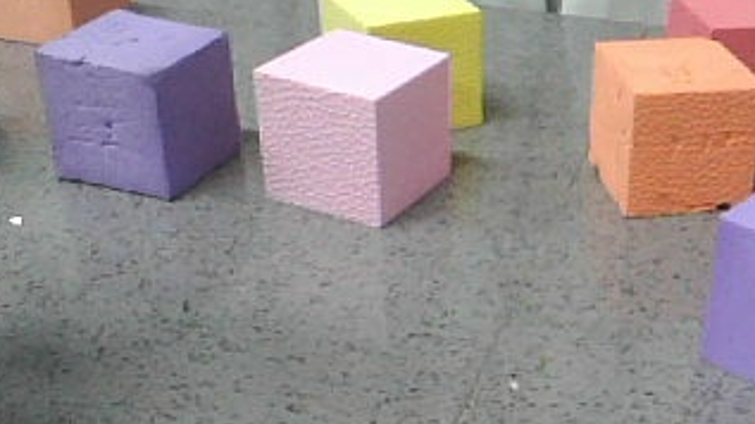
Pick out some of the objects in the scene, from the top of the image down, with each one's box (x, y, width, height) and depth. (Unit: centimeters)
purple cube: [36, 10, 205, 190], 49.7 cm
pink cube: [255, 31, 198, 195], 48.4 cm

